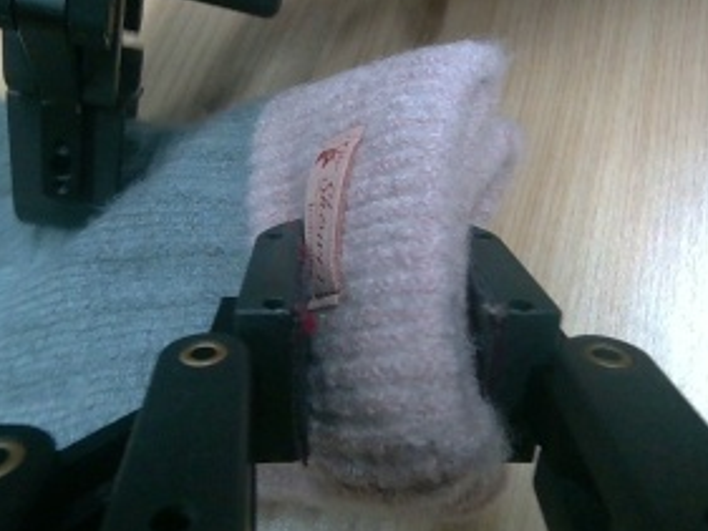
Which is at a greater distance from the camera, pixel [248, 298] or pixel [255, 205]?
Pixel [255, 205], I'd say.
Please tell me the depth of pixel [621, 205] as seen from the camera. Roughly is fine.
The depth is 124mm.
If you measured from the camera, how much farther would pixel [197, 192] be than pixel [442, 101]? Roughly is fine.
My estimate is 42mm.
